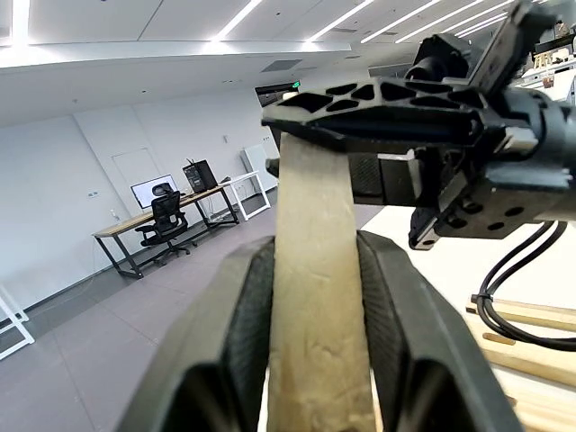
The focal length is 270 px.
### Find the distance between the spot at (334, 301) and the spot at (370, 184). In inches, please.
about 4.0 in

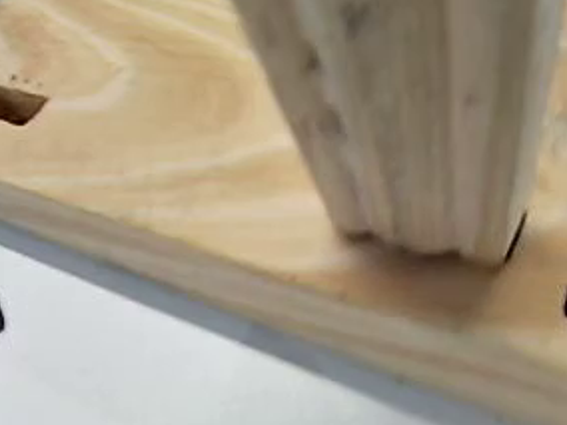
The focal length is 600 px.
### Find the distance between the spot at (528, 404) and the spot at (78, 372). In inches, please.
about 4.5 in

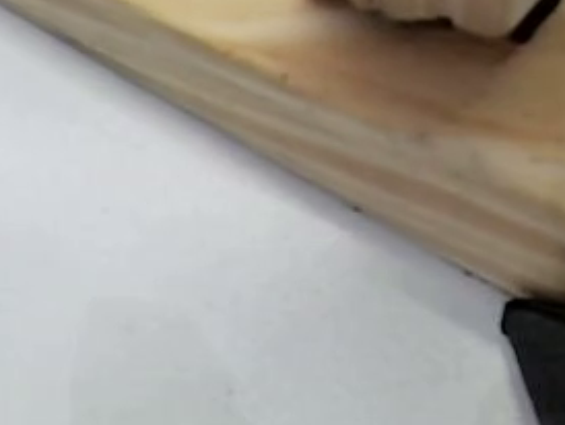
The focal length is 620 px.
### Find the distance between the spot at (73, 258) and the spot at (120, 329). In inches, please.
about 0.9 in

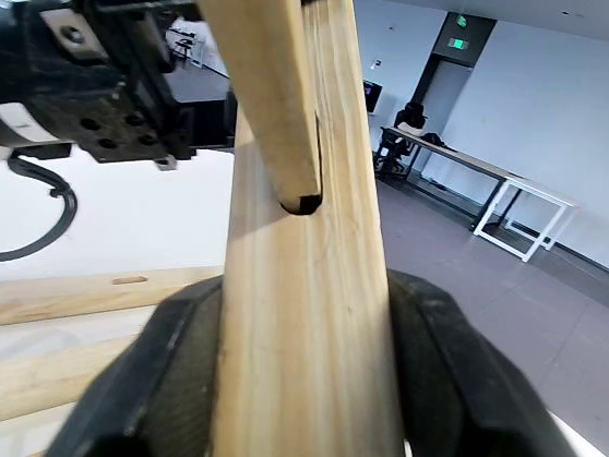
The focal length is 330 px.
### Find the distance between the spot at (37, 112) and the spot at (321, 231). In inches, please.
about 5.6 in

